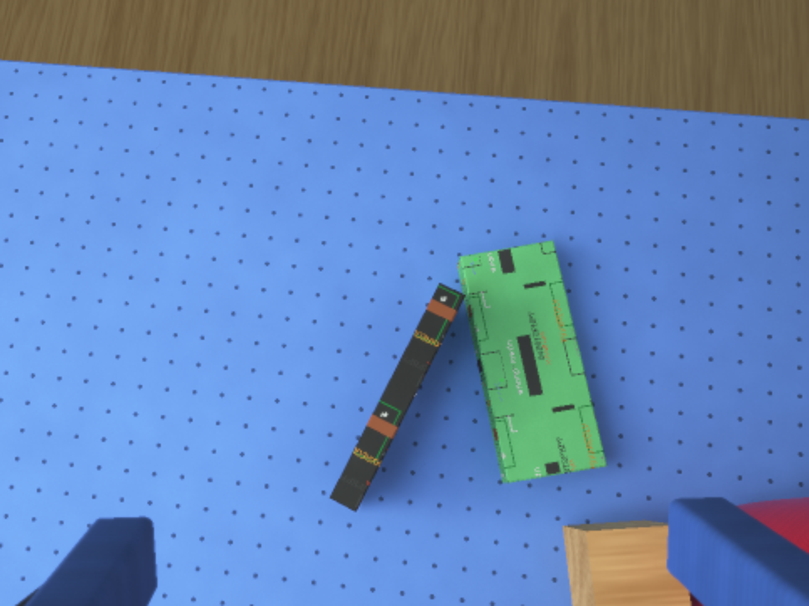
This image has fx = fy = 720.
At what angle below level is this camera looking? 76 deg.
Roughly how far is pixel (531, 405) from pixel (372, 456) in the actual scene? 9.4 centimeters.
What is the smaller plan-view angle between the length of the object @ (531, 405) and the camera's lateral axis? 79 deg.
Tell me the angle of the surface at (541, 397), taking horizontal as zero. 0 deg.
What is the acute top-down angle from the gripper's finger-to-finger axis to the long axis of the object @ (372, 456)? 61 deg.
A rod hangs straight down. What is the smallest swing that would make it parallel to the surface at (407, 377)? 90 deg.
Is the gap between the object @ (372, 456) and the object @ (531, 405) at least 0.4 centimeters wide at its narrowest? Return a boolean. True
